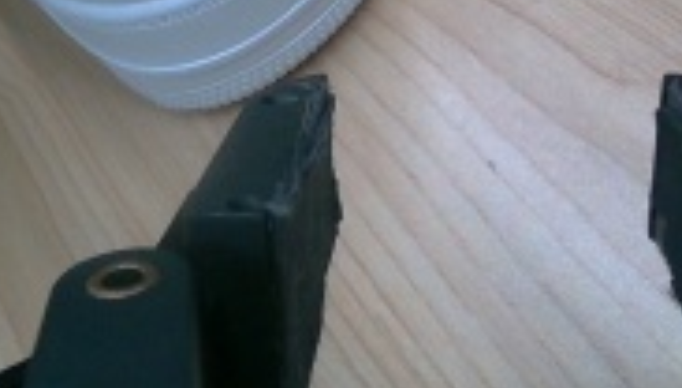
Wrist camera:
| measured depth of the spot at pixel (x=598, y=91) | 0.17 meters. |
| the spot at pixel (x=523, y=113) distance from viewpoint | 0.18 meters. |
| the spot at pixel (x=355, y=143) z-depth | 0.19 meters. |
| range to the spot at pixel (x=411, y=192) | 0.18 meters. |
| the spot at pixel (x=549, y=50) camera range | 0.18 meters. |
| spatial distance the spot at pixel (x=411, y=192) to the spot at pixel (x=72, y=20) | 0.09 meters. |
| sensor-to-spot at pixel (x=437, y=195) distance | 0.18 meters. |
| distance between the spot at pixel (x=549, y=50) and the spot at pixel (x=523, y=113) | 0.02 meters. |
